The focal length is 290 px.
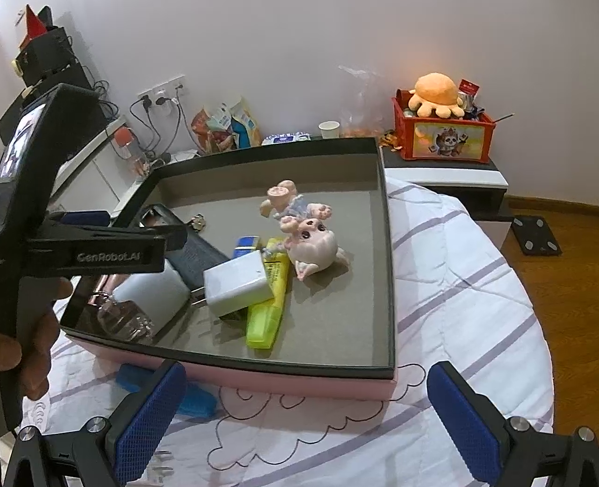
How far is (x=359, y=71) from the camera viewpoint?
78.8cm

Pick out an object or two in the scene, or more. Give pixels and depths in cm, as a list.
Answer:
- striped quilt (450,297): 20.1 cm
- yellow highlighter (269,304): 20.8 cm
- pink doll (305,235): 22.3 cm
- white charger (237,287): 19.8 cm
- white plug (156,474): 14.3 cm
- red toy crate (443,137): 81.8 cm

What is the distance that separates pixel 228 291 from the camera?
198 mm

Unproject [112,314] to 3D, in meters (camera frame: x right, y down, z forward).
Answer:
(-0.161, 0.055, 0.204)

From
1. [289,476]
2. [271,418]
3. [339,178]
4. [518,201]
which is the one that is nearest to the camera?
[289,476]

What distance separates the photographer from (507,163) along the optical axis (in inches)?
41.11

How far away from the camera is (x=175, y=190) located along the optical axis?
36.0cm

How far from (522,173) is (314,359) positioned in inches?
56.78

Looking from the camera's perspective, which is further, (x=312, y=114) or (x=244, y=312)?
(x=312, y=114)

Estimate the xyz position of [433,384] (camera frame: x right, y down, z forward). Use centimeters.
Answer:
(5.3, 5.4, 9.5)

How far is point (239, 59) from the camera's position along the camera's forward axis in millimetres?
904

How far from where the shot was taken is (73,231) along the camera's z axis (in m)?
0.120

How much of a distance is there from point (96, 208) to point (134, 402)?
1.168 meters

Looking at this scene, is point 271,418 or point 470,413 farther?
point 271,418

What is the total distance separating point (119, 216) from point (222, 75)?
36.22 inches

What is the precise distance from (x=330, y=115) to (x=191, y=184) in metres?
0.850

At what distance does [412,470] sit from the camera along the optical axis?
4.85 inches

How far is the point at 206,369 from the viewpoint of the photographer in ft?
0.520
